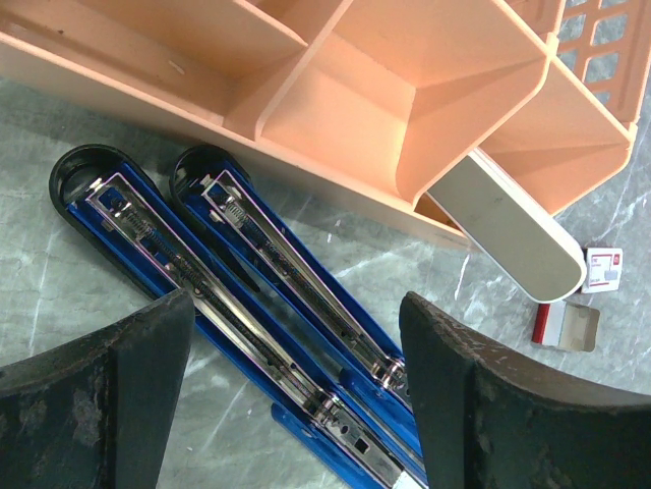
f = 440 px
Prompt: Does the point at (233, 68) or the point at (344, 343) sit farther from the camera? Tell me briefly.
Response: Farther: the point at (344, 343)

Prompt: i need the depth for the point at (315, 390)
Tell me briefly.
Response: Roughly 19.4 centimeters.

Prompt: In the actual world, the point at (330, 340) is how far from the point at (233, 68)? Tell me briefly.
Response: 12.5 centimeters

Prompt: The point at (330, 340) or the point at (645, 223), farther from camera? Answer in a sentence.
Response: The point at (645, 223) is further.

Prompt: Find the distance between the point at (427, 323) and the camera. Tell me briefly.
Response: Depth: 11.4 centimeters.

